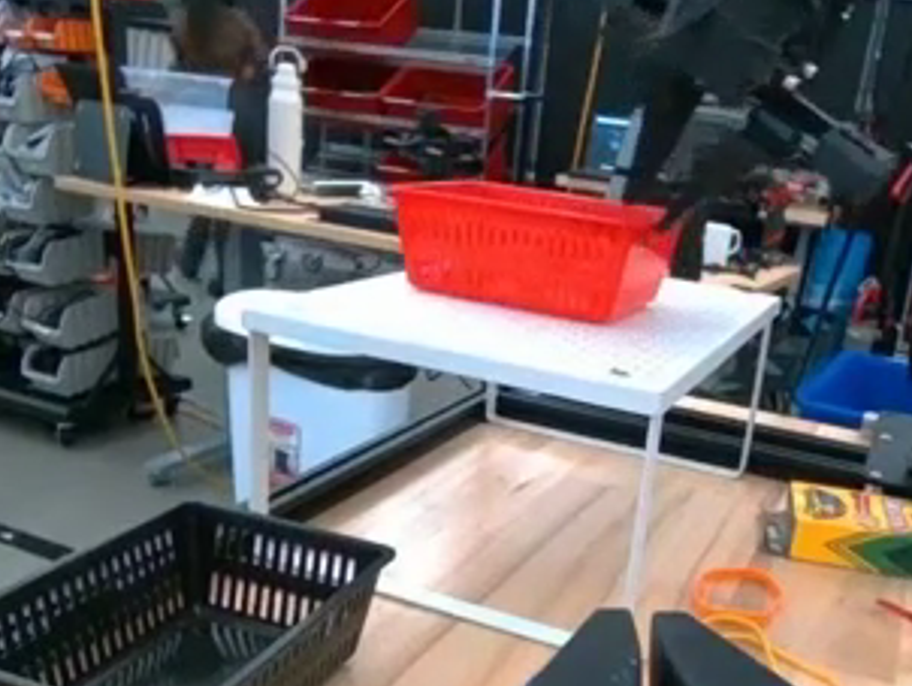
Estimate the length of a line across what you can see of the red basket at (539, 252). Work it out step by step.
True size ≈ 15.5 cm
Opposite edges: (401, 229), (666, 272)
Apparent size = √((666 - 401)² + (272 - 229)²) = 268 px
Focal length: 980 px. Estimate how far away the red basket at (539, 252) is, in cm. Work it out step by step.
Distance = focal length × true size / apparent size = 980 × 15.5 / 268 = 56.7 cm
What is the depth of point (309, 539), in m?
0.444
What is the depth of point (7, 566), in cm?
209.1
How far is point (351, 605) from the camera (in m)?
0.418
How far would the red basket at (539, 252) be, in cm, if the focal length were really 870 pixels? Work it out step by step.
Distance = focal length × true size / apparent size = 870 × 15.5 / 268 = 50.3 cm
